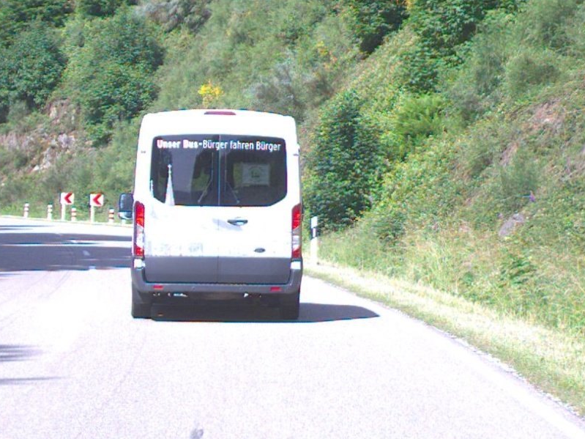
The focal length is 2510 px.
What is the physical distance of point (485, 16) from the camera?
241 feet

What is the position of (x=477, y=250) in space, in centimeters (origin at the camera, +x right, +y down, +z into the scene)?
(324, 54, 4386)

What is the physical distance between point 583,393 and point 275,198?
31.4 ft

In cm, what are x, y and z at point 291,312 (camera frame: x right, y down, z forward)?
(-2, 113, 3050)

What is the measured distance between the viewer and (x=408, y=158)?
68.0m

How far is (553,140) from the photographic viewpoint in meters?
55.0

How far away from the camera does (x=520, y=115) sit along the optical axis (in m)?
58.9

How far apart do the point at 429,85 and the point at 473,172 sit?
48.1ft

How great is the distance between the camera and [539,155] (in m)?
50.7

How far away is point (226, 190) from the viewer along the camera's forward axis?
28317 mm

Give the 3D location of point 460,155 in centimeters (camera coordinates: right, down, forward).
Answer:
(435, -164, 6510)

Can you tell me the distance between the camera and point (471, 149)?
199ft

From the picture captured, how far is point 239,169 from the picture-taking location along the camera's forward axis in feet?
93.1

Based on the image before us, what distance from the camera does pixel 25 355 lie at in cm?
2282
